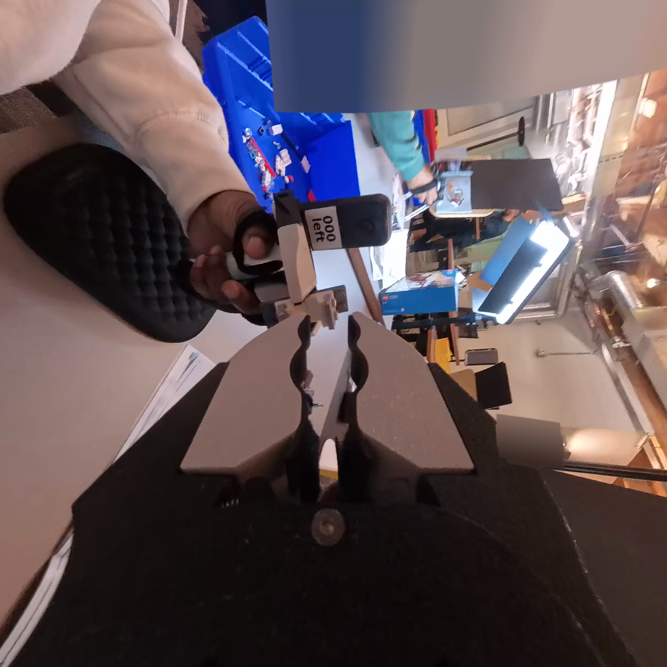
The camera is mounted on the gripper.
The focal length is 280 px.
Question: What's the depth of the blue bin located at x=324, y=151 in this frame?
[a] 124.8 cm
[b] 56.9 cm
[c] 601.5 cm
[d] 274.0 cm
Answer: [b] 56.9 cm

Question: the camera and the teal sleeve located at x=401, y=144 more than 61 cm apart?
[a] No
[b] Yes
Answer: [b] Yes

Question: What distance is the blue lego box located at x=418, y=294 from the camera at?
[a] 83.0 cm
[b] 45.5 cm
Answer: [a] 83.0 cm

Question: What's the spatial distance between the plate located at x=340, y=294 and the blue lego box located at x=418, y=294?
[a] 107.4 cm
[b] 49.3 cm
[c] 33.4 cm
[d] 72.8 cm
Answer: [d] 72.8 cm

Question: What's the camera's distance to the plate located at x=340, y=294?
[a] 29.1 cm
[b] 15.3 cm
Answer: [b] 15.3 cm

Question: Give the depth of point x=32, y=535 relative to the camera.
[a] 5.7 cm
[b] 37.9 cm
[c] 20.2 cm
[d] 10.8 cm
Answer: [c] 20.2 cm

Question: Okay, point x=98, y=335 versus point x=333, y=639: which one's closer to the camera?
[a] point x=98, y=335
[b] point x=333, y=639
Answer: [b] point x=333, y=639

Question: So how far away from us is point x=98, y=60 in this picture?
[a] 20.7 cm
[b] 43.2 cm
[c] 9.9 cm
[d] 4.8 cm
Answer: [a] 20.7 cm

